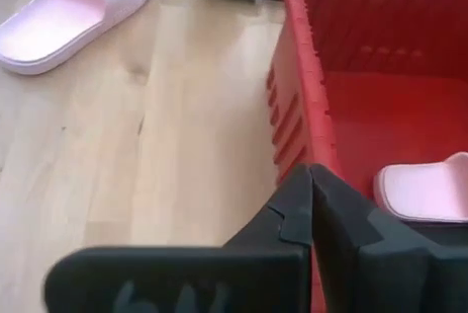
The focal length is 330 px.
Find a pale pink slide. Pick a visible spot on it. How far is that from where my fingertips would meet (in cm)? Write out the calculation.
Where the fingertips would meet: at (311, 186), depth ≈ 10.9 cm
Pale pink slide: at (463, 189), depth ≈ 47.0 cm
Ahead = object depth - fingertip depth = 47.0 - 10.9 = 36.1 cm
Right of the fingertips ≈ 25.4 cm
Down from the fingertips ≈ 6.8 cm
Distance = sqrt(ahead^2 + right^2 + down^2) = sqrt(36.1^2 + 25.4^2 + 6.8^2) = 44.7 cm
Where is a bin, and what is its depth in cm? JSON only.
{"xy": [438, 61], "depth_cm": 57.3}
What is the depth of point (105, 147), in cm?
40.8
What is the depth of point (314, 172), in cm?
10.0
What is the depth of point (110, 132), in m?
0.418
